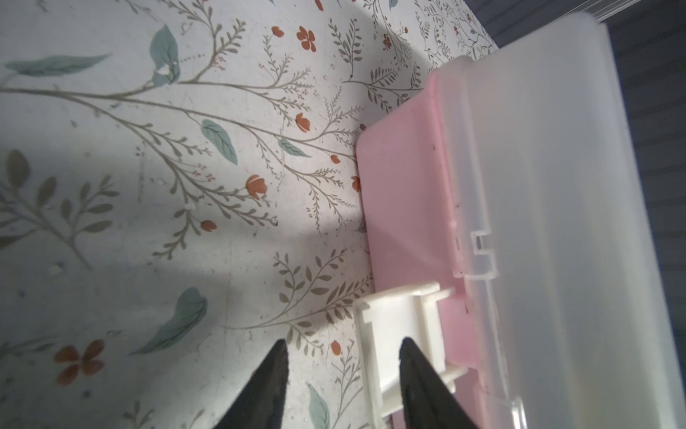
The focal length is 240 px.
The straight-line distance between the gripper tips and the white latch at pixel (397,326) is 3.4 centimetres.
